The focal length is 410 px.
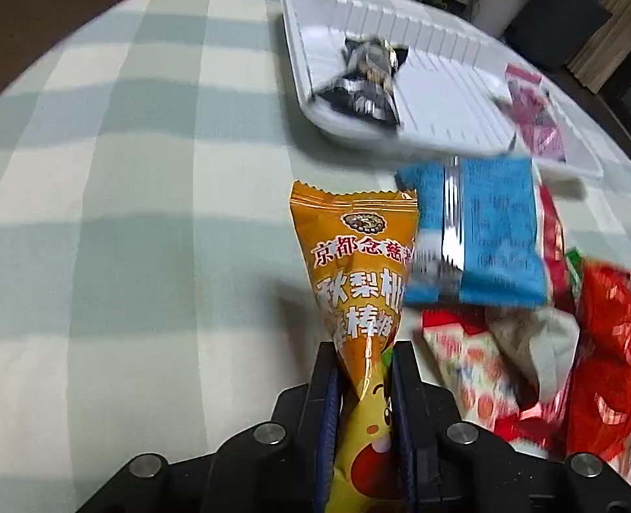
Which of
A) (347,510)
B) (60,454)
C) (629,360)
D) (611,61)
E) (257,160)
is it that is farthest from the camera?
(611,61)

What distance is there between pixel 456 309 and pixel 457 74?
28.7cm

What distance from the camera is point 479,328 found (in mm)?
195

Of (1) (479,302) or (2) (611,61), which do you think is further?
(2) (611,61)

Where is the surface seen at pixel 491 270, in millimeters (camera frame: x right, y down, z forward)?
(84, 7, 182)

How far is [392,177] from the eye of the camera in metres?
0.247

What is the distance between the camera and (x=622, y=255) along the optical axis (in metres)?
0.294

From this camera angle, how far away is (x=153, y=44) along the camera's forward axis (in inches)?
10.16

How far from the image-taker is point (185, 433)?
0.445ft

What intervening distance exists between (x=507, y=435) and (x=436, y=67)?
1.135 ft

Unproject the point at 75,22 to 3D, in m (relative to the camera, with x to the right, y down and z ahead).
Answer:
(-0.856, -0.784, 1.047)

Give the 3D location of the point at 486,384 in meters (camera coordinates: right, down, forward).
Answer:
(0.078, 0.060, 0.171)

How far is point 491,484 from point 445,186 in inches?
6.98

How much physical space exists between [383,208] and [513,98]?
0.306m

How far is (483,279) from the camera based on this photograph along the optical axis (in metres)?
0.182

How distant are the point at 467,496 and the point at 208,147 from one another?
20.6cm

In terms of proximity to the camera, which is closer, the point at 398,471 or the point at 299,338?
the point at 398,471

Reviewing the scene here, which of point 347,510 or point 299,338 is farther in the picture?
point 299,338

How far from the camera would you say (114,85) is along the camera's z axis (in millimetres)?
223

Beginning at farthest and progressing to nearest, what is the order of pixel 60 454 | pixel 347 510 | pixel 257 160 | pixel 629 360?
pixel 257 160
pixel 629 360
pixel 60 454
pixel 347 510

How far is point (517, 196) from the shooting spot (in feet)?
0.688

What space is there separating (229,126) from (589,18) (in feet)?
7.677

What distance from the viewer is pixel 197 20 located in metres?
0.293
